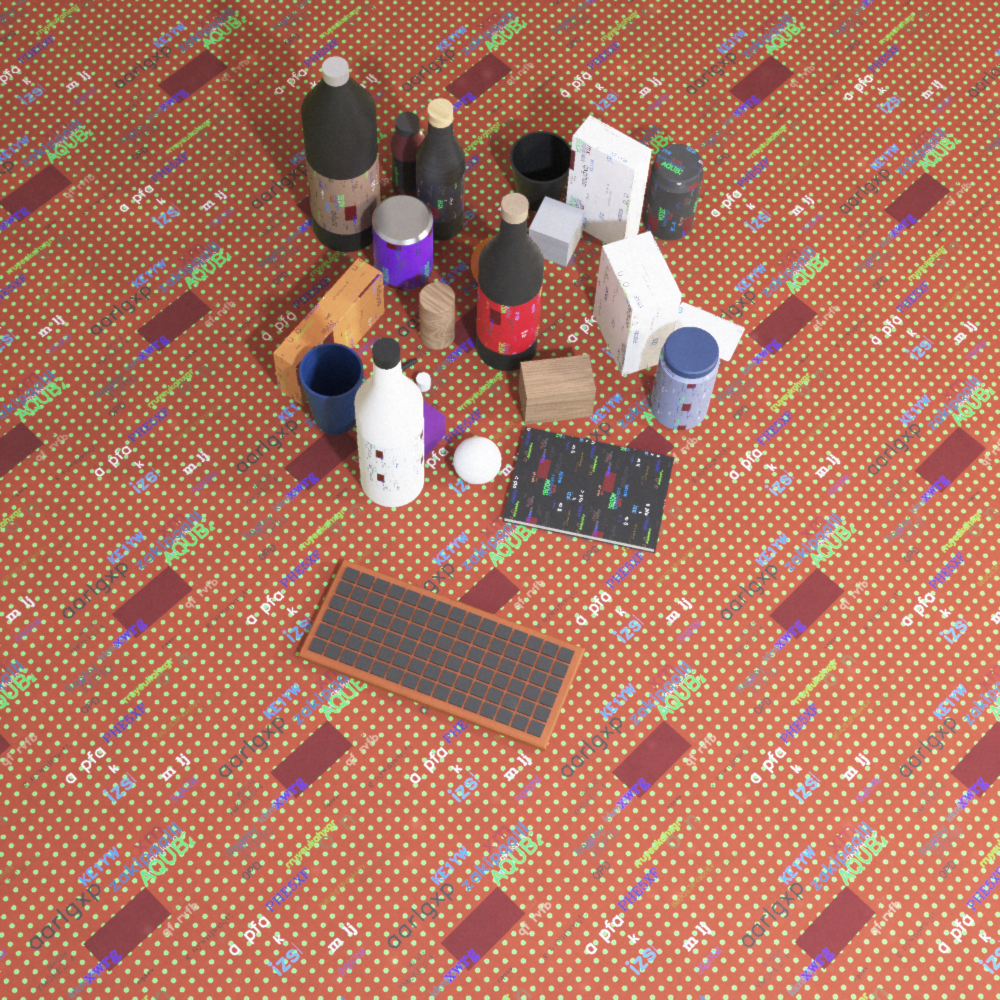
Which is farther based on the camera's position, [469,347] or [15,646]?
[469,347]

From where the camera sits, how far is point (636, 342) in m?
2.31

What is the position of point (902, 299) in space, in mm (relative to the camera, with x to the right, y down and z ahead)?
(510, -254, 2432)

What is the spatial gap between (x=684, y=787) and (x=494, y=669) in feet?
0.82

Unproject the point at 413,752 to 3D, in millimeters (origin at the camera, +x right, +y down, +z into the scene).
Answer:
(-97, 282, 2147)

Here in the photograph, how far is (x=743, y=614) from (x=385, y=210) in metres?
0.65

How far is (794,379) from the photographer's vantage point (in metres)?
2.38

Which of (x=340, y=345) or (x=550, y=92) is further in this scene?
(x=550, y=92)

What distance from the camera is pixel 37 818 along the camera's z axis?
2102mm

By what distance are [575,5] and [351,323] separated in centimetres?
62.1

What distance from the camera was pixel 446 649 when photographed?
218.5cm

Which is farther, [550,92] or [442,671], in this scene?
[550,92]

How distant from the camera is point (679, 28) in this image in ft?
8.58

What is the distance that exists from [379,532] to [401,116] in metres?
0.52

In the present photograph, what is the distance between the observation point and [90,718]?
2154mm

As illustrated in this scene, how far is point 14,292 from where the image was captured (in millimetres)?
2399

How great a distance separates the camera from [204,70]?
2561 mm
